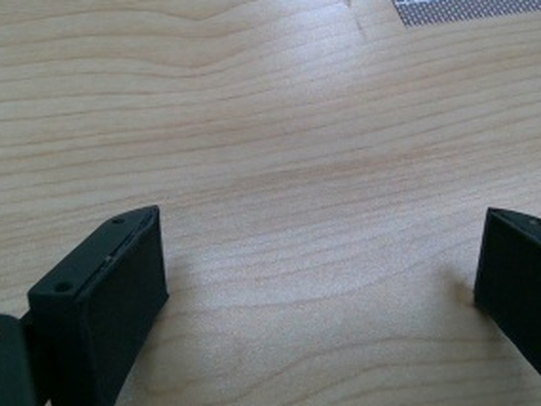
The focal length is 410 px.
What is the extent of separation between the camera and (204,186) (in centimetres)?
11.9

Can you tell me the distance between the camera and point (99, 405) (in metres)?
0.065

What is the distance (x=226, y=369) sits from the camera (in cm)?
9.4

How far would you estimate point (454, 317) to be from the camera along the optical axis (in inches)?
3.86

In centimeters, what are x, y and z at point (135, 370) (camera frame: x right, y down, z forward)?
(-3.1, 3.9, 9.5)

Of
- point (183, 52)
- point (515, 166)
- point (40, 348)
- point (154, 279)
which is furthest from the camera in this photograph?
point (183, 52)

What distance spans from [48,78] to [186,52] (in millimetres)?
47

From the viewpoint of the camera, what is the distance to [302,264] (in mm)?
106

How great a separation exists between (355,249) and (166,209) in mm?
53

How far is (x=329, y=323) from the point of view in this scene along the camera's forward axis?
99 millimetres

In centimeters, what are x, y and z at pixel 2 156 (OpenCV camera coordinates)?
(-8.0, -1.4, 12.6)

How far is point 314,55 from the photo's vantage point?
0.471 ft

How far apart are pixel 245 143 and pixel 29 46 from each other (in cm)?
9.0

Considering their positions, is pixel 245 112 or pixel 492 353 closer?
pixel 492 353

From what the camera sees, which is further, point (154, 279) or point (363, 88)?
point (363, 88)

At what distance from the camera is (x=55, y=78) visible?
142mm

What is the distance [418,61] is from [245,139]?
67 mm

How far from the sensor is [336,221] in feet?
0.367

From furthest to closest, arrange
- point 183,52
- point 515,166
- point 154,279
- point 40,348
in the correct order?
point 183,52, point 515,166, point 154,279, point 40,348

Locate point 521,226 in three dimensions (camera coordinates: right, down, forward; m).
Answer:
(0.048, 0.005, 0.077)

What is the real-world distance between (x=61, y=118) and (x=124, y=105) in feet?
0.065

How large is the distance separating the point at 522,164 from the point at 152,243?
0.350ft

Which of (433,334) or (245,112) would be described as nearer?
(433,334)
